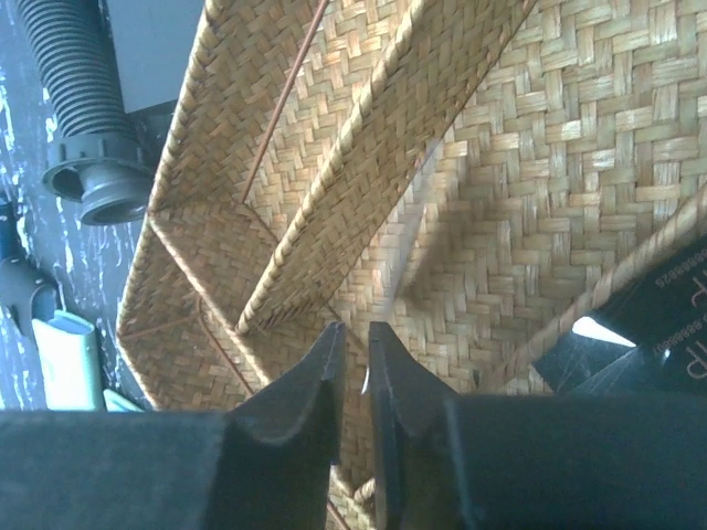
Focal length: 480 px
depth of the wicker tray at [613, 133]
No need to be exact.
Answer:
15 cm or so.
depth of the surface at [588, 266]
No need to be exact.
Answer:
17 cm or so.
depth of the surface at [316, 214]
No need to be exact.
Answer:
18 cm or so.
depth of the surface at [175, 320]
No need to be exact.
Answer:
32 cm or so.
